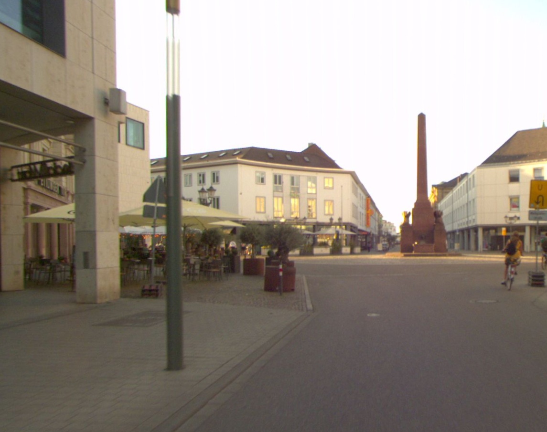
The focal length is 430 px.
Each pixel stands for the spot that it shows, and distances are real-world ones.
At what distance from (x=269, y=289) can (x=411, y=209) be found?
23002 millimetres

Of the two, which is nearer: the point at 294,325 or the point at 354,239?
the point at 294,325

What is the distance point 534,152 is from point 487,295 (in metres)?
50.5

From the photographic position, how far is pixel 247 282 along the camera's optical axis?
1784 centimetres

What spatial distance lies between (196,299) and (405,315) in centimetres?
618

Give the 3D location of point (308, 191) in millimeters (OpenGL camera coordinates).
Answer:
(5270, 3262, -58424)

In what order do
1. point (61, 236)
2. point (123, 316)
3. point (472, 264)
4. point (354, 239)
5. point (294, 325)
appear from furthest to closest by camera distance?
point (354, 239), point (61, 236), point (472, 264), point (123, 316), point (294, 325)

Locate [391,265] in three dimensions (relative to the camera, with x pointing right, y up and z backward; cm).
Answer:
(699, -284, -2440)

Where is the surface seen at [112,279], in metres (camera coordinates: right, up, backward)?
(-3.62, -1.55, -11.70)

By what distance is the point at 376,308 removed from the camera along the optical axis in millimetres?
10315

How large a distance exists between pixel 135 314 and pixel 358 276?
11.5 m

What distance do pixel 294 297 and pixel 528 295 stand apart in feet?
22.3

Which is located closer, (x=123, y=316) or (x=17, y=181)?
(x=123, y=316)

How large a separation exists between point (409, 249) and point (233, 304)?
2395cm

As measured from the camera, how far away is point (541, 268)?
18.4m

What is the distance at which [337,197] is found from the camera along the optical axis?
59.2 meters

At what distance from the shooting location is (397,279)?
1637 cm

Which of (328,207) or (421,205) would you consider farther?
(328,207)

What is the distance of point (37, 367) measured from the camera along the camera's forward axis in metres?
6.43

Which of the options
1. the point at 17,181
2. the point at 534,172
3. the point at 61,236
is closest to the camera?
the point at 17,181

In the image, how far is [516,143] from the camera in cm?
5450

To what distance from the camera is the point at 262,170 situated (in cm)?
5629

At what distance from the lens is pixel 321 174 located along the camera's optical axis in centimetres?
5908
